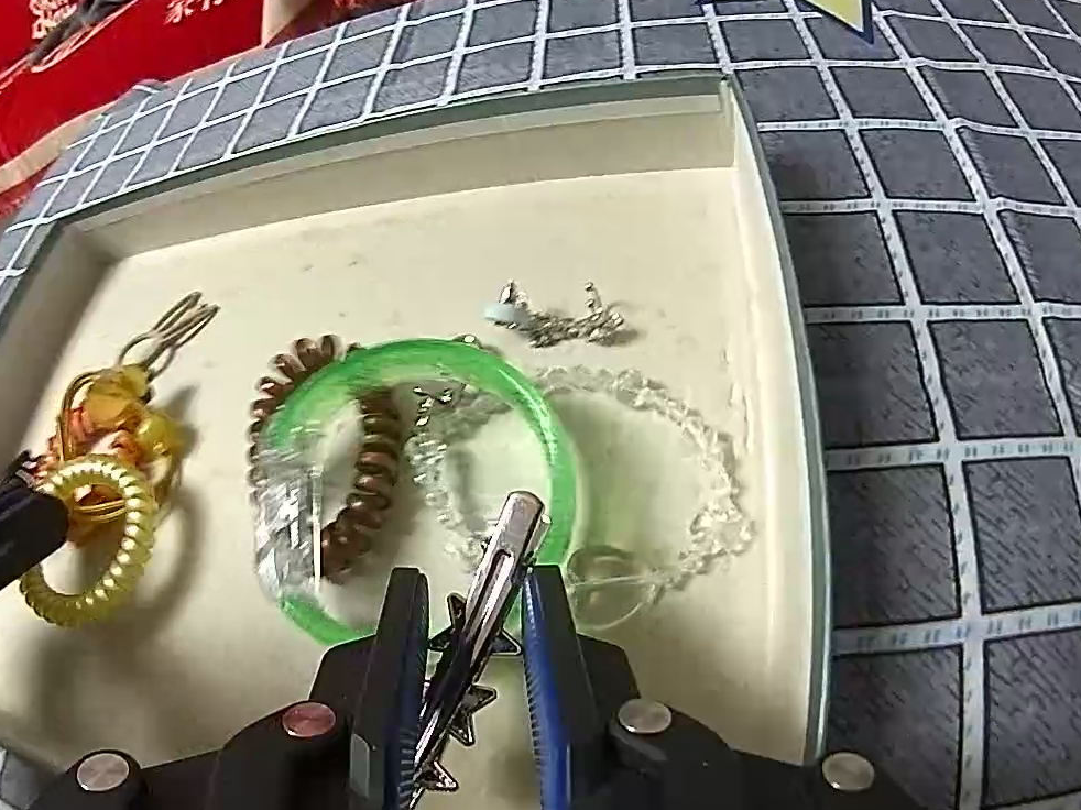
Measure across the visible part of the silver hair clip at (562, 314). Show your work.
Actual size ≈ 3.8 cm
Edge pixels: (483, 314), (620, 314)
Size in pixels = 620 - 483 = 137 px
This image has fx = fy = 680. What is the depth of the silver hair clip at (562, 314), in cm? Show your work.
Depth = focal length × actual size / size in pixels = 680 × 3.8 / 137 = 18.9 cm
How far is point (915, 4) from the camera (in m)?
0.22
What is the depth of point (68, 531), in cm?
18.9
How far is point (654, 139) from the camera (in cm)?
19.3
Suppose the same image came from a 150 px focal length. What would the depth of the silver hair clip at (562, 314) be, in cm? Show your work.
Depth = focal length × actual size / size in pixels = 150 × 3.8 / 137 = 4.2 cm
